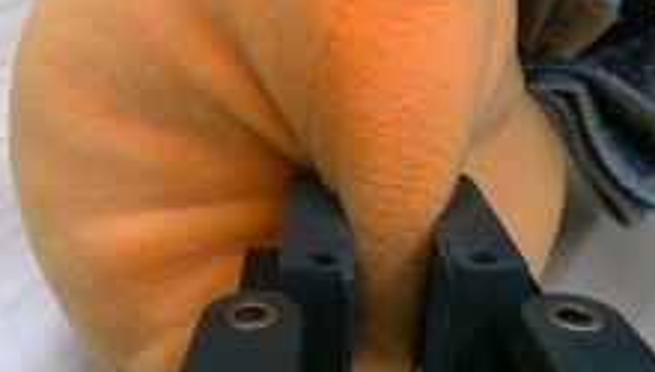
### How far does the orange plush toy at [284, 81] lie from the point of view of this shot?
8.4 cm

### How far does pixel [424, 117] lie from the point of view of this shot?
8.1 cm

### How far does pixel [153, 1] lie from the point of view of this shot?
8.6 cm

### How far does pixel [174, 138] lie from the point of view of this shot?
9.5 cm

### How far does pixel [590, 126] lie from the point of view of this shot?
15.1 cm

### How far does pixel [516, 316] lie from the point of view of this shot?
7.5 cm

